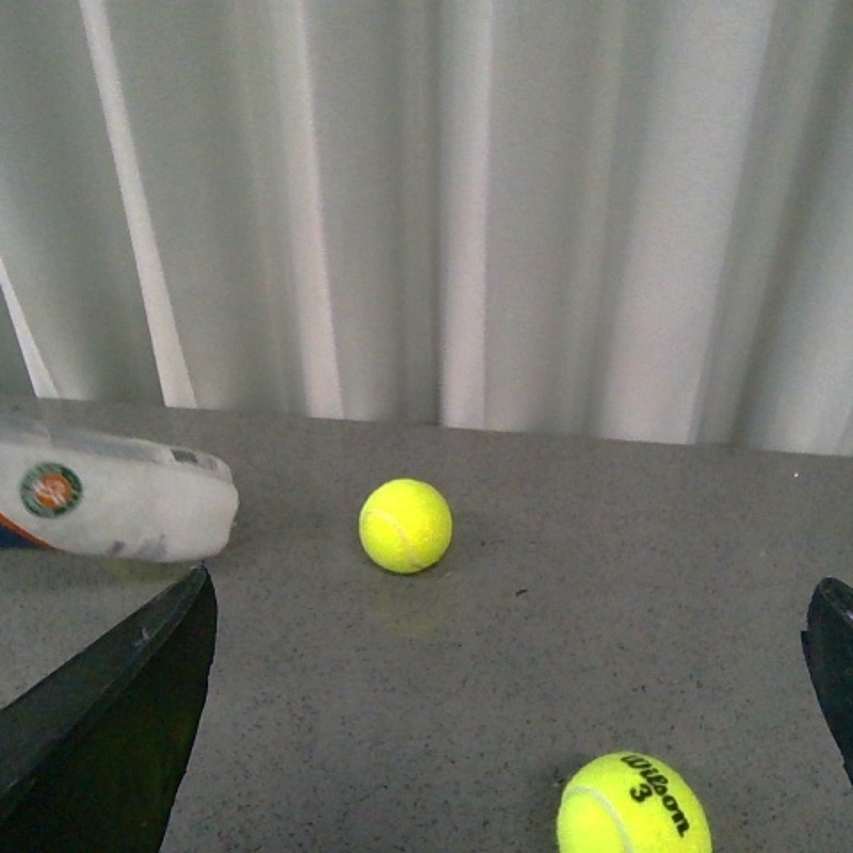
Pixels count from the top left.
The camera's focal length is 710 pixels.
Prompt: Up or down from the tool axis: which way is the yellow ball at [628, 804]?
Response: For pointing at the yellow ball at [628, 804], the required vertical shift in the gripper's frame is down.

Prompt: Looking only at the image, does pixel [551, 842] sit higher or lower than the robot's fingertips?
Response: In the image, pixel [551, 842] appears lower than the robot's fingertips.

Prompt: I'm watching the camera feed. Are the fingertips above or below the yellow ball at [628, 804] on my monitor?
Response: The fingertips appear above the yellow ball at [628, 804] in the image.

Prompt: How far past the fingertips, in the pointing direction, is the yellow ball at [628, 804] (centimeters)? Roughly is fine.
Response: Along where the gripper points, the separation between its tips and the yellow ball at [628, 804] is 11 cm.

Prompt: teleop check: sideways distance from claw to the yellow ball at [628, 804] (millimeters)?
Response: I need to move sideways to line up with the yellow ball at [628, 804], and the move is 74 mm right.

